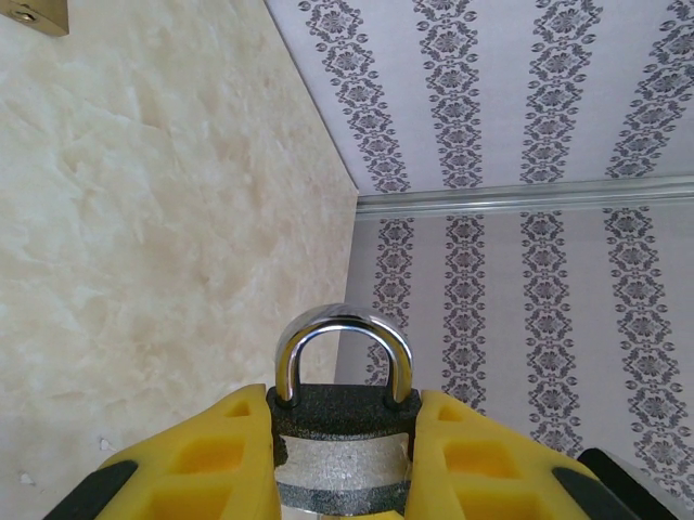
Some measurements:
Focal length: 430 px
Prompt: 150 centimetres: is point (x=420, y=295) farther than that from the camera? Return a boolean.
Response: false

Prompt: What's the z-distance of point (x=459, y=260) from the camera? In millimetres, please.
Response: Depth: 792 millimetres.

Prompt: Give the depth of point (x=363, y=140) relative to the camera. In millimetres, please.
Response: Depth: 722 millimetres.

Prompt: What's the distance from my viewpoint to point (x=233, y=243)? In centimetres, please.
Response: Close to 43.5 centimetres.

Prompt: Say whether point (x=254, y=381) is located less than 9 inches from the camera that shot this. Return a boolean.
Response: false

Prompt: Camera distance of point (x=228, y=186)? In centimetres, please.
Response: About 42.5 centimetres.

